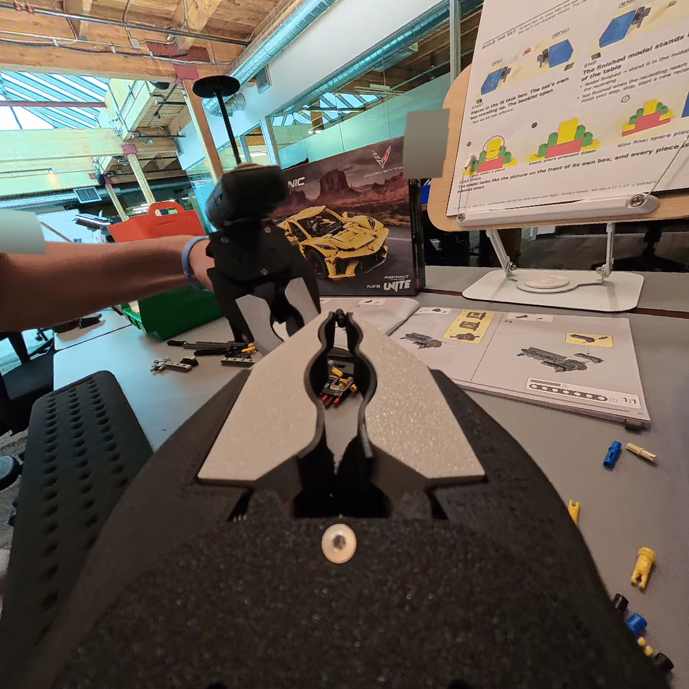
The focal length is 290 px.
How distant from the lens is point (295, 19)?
326.7cm

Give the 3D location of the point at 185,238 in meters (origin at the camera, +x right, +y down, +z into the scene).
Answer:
(-0.175, -0.116, 0.317)

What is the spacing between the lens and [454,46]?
10.035 ft

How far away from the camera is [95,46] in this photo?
3.689 metres

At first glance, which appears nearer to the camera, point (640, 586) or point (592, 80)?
point (640, 586)

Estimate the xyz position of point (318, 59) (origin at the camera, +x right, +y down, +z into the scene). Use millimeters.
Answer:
(-358, -3985, 4036)

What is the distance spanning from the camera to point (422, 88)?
354.1 cm

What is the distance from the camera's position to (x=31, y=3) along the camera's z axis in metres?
3.145

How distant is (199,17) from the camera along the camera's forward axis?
3.679 meters

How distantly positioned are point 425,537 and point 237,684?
3.2cm

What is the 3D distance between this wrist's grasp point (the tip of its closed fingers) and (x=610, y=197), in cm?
37.3

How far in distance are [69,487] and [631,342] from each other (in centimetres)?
55.9

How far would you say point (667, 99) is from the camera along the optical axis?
0.962 feet

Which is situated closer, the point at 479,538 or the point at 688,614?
the point at 479,538

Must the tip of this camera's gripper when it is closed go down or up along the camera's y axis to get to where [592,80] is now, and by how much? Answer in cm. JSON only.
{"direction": "up", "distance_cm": 29.0}

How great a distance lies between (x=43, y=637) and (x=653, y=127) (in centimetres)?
63.1

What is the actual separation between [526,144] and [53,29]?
5.707m

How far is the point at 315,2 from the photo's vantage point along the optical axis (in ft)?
9.817

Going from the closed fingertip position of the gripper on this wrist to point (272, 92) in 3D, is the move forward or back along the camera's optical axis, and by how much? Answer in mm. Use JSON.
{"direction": "forward", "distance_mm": 4738}

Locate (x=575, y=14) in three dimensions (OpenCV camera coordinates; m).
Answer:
(0.273, -0.390, 0.341)

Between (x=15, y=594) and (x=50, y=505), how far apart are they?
7.1cm

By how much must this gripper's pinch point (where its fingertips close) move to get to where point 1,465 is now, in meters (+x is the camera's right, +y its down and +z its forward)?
(-1.045, 0.385, 0.730)

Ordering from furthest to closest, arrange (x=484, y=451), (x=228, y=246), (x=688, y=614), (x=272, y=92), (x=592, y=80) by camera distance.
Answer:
(x=272, y=92) → (x=592, y=80) → (x=228, y=246) → (x=688, y=614) → (x=484, y=451)

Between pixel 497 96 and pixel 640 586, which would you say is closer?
pixel 640 586

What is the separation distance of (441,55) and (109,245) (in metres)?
4.926

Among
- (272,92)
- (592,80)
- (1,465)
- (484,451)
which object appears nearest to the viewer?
(484,451)

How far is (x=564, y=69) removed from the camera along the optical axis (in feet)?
1.151
